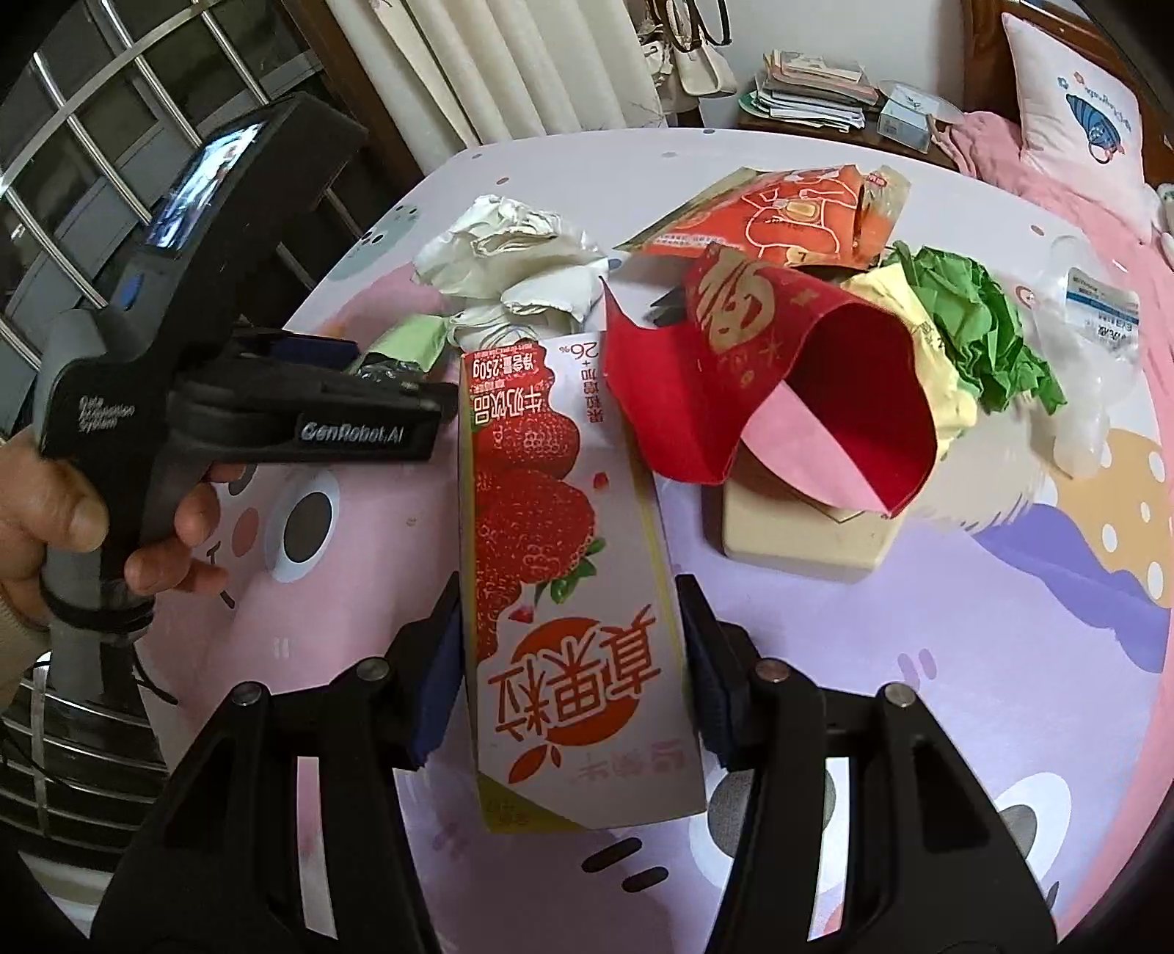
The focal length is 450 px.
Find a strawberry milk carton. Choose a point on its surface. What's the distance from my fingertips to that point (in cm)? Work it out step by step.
Where the fingertips would meet: pixel (581, 585), depth ≈ 12.9 cm
Strawberry milk carton: pixel (585, 737), depth ≈ 8.6 cm
Ahead = object depth - fingertip depth = 8.6 - 12.9 = -4.3 cm
Right of the fingertips ≈ 0.1 cm
Down from the fingertips ≈ 2.4 cm
Distance = √(ahead² + right² + down²) = √((-4.3)² + 0.1² + 2.4²) = 4.9 cm
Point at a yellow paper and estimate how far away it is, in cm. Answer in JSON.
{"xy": [882, 286], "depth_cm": 10.5}
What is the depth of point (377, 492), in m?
0.188
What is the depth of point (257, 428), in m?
0.101
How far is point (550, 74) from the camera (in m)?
0.498
